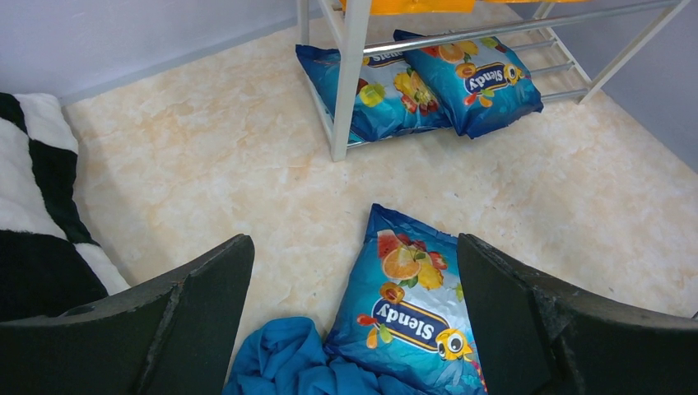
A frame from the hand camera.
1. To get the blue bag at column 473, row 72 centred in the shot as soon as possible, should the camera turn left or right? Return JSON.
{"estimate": "right"}
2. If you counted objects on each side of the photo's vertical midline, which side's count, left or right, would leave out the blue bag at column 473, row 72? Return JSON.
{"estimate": "left"}
